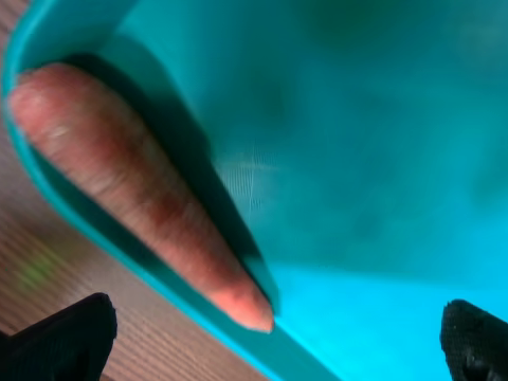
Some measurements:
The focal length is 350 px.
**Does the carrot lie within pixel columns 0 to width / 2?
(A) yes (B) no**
A

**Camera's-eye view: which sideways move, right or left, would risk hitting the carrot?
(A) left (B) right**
A

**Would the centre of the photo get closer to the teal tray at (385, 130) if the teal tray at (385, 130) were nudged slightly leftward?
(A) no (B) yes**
B

